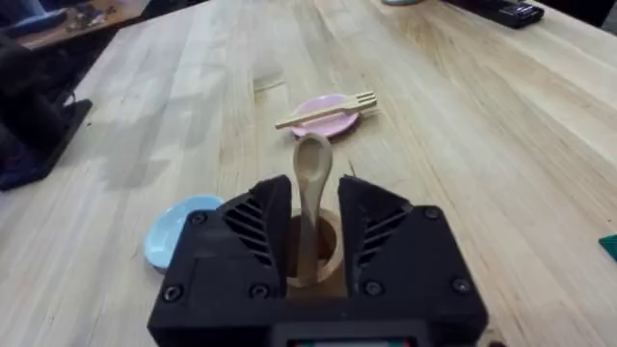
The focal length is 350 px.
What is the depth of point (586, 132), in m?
0.291
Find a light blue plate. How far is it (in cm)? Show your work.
Location: (166, 229)
Endpoints: (148, 260), (204, 195)
Apparent size = sqrt((204 - 148)**2 + (260 - 195)**2) = 86 px
Actual size ~ 7.4 cm
Depth = focal length * actual size / apparent size = 350 * 7.4 / 86 = 30.1 cm
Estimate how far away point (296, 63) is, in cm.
52.7
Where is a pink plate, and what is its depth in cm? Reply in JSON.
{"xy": [333, 124], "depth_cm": 38.0}
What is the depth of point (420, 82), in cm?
40.7
